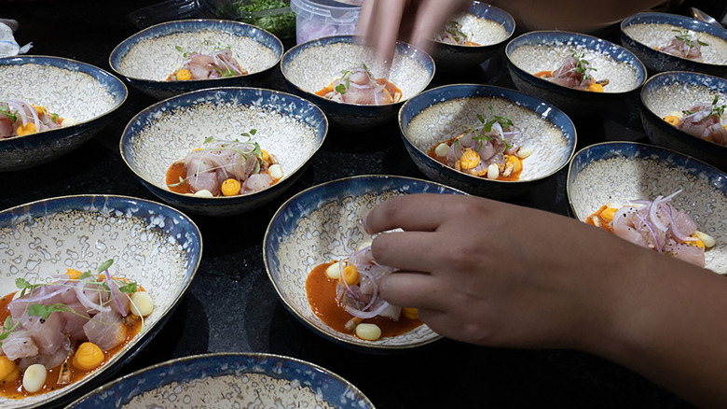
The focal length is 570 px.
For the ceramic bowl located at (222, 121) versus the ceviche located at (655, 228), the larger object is the ceramic bowl.
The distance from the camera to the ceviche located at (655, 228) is 18.6 in.
